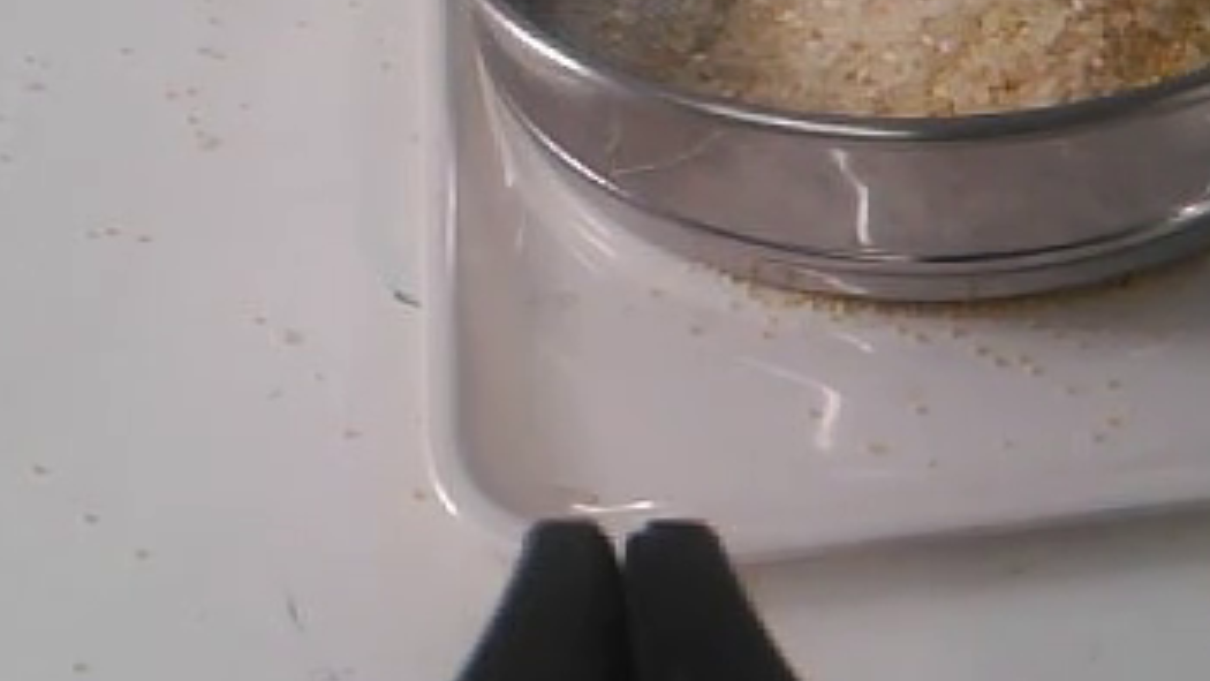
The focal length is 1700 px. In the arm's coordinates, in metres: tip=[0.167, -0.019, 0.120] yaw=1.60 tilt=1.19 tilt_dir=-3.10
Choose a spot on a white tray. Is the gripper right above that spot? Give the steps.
White tray: pixel (980, 409)
Spot straight below the gripper: below the image
Error right in the image ≈ 0.062 m
Error up in the image ≈ 0.129 m
Image right, in the arm's axes = (cos(yaw), sin(yaw)) = (cos(1.60), sin(1.60)) = (-0.029, 1.000)
Image up, in the arm's axes = (-sin(yaw), cos(yaw)) = (-1.000, -0.029)
Move = error right × image right + error up × image up = 0.062 × (-0.029, 1.000) + 0.129 × (-1.000, -0.029) = (-0.131, 0.058) m
New position = tip + move = (0.167, -0.019) + (-0.131, 0.058) = (0.036, 0.039) m
Distance to move = √((-0.131)² + 0.058²) = 0.143 m
Lined up (within 0.02 m)? 0.143 ≥ 0.02, so no
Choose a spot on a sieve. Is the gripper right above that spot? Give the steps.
Sieve: pixel (945, 188)
Spot straight below the gripper: below the image
Error right in the image ≈ 0.053 m
Error up in the image ≈ 0.143 m
Image right, in the arm's axes = (cos(yaw), sin(yaw)) = (cos(1.60), sin(1.60)) = (-0.029, 1.000)
Image up, in the arm's axes = (-sin(yaw), cos(yaw)) = (-1.000, -0.029)
Move = error right × image right + error up × image up = 0.053 × (-0.029, 1.000) + 0.143 × (-1.000, -0.029) = (-0.145, 0.049) m
New position = tip + move = (0.167, -0.019) + (-0.145, 0.049) = (0.022, 0.030) m
Distance to move = √((-0.145)² + 0.049²) = 0.153 m
Lined up (within 0.02 m)? 0.153 ≥ 0.02, so no
